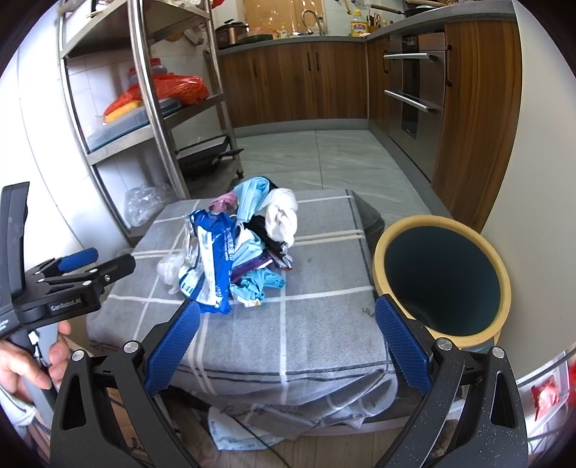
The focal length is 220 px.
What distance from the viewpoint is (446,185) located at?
1.989ft

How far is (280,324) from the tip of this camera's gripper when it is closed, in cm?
17.6

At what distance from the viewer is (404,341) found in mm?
77

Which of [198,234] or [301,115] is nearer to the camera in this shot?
[198,234]

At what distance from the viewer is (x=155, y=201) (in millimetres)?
752

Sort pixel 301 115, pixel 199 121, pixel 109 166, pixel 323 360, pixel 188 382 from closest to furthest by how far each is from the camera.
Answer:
1. pixel 323 360
2. pixel 188 382
3. pixel 109 166
4. pixel 199 121
5. pixel 301 115

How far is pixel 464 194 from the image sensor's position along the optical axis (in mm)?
503

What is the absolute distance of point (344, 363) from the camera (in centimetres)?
23.1

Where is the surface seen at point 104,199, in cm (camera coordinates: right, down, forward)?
(-65.7, -13.6, 57.6)

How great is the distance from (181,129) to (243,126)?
0.723 meters

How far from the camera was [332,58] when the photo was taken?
1.199 metres

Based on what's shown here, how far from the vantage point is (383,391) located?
245 millimetres

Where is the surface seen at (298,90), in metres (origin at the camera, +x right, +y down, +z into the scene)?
(0.072, -1.111, 1.404)

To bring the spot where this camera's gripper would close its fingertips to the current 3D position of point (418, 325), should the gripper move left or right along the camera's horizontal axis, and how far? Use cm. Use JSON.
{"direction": "right", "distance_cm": 5.4}

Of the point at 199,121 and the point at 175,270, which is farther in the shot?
the point at 199,121

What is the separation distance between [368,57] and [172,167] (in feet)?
5.050

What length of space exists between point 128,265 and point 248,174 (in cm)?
106.3

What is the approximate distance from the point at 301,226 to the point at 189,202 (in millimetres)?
325

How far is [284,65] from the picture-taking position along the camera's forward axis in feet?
4.163

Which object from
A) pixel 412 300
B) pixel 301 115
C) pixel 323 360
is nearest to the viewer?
pixel 323 360

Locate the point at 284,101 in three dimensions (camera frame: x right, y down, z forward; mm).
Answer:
(-32, -1049, 1476)

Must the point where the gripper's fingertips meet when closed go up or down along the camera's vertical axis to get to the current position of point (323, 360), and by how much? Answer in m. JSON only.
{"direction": "down", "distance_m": 0.114}

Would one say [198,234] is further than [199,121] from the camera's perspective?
No

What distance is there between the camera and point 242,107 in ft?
4.992

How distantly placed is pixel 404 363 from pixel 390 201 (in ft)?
2.877

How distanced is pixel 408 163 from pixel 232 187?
2.895 feet

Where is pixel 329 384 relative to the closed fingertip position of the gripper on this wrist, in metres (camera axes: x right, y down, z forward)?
(0.050, 0.147, 0.100)
